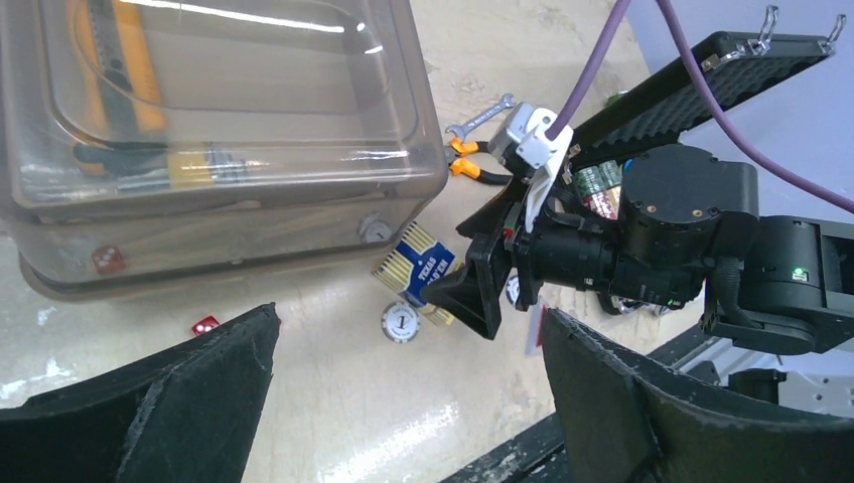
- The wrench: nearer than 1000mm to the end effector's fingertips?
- yes
